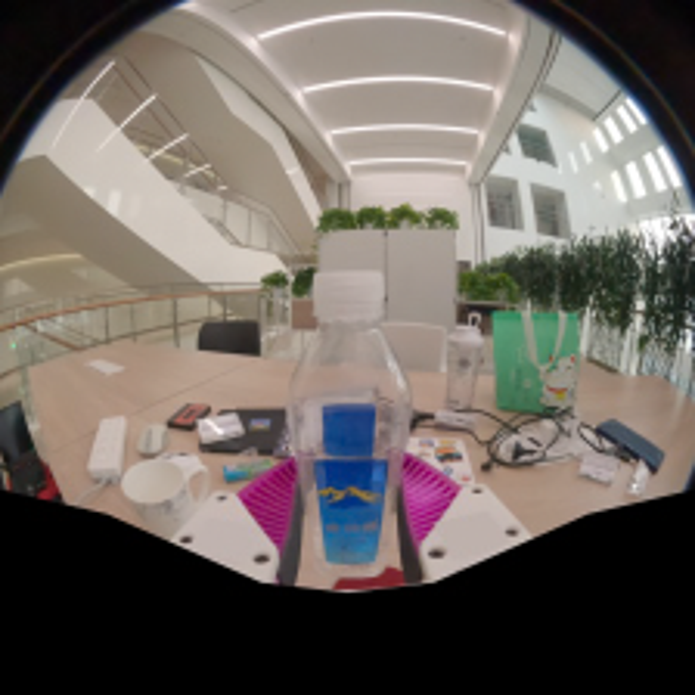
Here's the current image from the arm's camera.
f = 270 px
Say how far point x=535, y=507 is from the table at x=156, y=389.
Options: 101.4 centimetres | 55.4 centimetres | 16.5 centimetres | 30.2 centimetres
101.4 centimetres
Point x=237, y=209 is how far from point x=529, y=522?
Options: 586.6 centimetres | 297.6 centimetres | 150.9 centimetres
586.6 centimetres
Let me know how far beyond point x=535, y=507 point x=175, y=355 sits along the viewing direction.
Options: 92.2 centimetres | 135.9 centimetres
92.2 centimetres
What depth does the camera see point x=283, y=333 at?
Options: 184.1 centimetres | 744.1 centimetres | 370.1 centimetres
370.1 centimetres
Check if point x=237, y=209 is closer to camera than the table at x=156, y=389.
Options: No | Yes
No
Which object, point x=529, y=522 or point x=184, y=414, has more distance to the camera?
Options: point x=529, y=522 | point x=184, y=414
point x=184, y=414
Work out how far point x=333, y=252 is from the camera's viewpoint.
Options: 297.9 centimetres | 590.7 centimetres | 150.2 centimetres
297.9 centimetres
